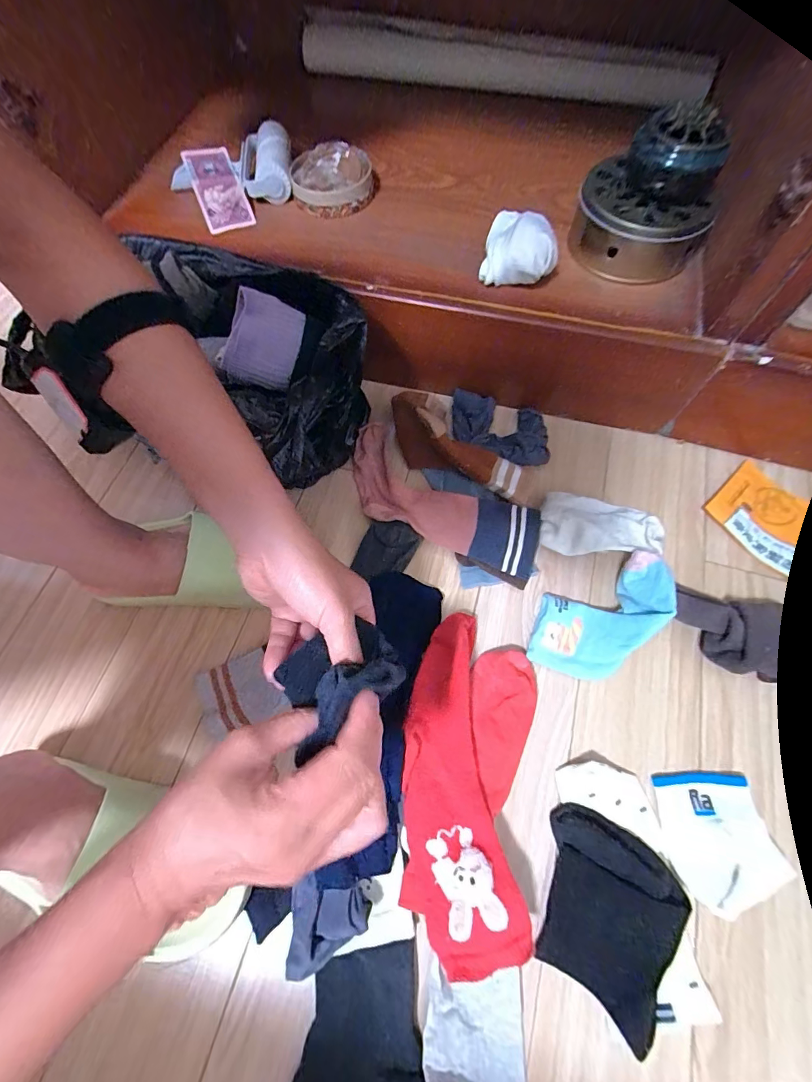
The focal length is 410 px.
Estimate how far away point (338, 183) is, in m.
0.504
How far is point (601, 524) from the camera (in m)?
0.456
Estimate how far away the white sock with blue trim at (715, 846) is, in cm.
37.4
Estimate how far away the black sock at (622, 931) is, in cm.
35.0
